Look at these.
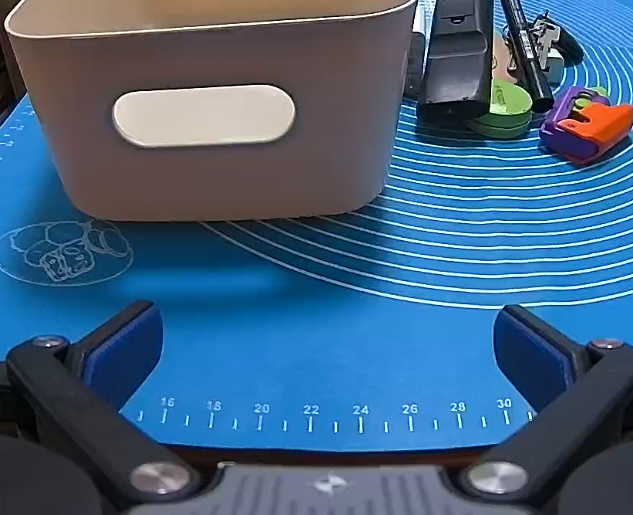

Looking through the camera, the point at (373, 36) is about 0.23 m away.
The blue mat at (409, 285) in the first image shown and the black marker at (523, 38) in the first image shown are 0.24 m apart.
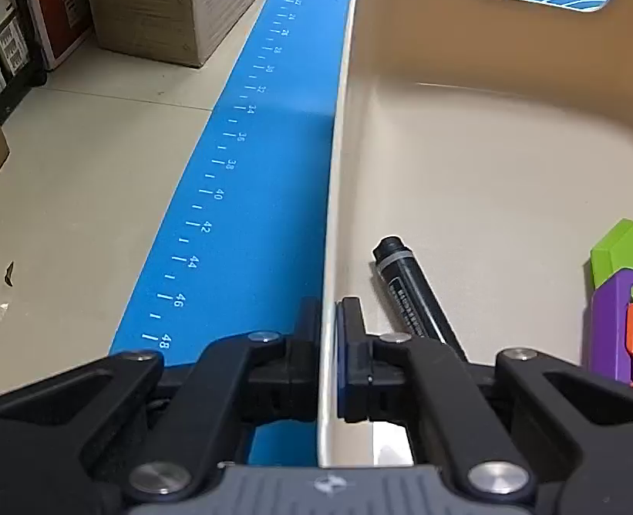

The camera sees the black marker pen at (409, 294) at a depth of 0.22 m.
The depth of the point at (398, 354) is 0.10 m.
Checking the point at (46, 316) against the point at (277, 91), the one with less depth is the point at (277, 91).
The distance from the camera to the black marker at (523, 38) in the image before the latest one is 0.39 m.
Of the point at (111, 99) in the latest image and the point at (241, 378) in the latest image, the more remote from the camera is the point at (111, 99) in the latest image.
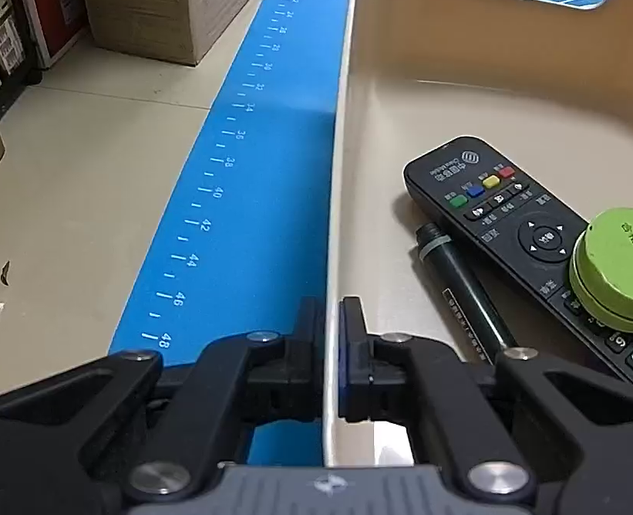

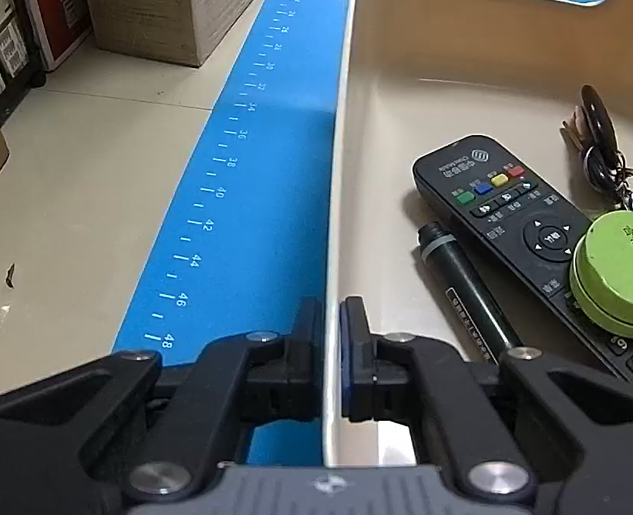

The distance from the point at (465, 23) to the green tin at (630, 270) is 0.17 m.
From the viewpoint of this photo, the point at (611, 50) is 0.29 m away.
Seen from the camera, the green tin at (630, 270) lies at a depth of 0.19 m.
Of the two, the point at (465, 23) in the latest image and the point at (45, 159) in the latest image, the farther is the point at (45, 159) in the latest image.
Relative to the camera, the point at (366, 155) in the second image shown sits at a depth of 0.28 m.
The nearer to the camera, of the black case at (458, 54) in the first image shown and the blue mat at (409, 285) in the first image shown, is the blue mat.
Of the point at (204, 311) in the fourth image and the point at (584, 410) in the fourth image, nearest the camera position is the point at (584, 410) in the fourth image.
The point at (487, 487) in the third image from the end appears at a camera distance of 0.06 m.
